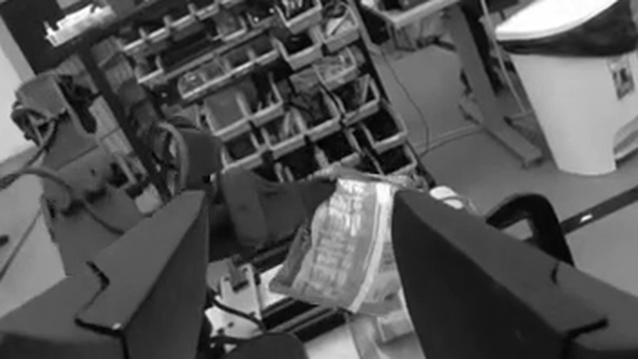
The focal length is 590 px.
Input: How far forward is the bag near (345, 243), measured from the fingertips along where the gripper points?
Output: Approx. 12.3 inches
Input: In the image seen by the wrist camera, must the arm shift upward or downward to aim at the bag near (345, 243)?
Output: Down
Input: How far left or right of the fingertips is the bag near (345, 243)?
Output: Right: 2.8 inches
